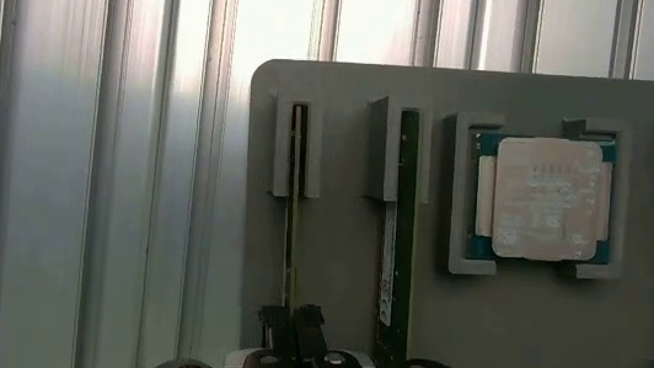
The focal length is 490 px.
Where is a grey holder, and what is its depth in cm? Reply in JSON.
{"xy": [339, 244], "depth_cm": 18.2}
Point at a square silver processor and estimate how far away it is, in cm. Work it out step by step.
Pixel: (542, 198)
Opposite edges: (547, 260), (555, 138)
Apparent size = √((555 - 547)² + (260 - 138)²) = 122 px
True size ≈ 4.4 cm
Distance = focal length × true size / apparent size = 490 × 4.4 / 122 = 17.7 cm
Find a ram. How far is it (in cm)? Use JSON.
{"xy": [296, 230], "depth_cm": 17.4}
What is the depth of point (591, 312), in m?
0.185
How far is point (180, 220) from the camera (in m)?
0.188
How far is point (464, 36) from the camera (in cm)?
19.0
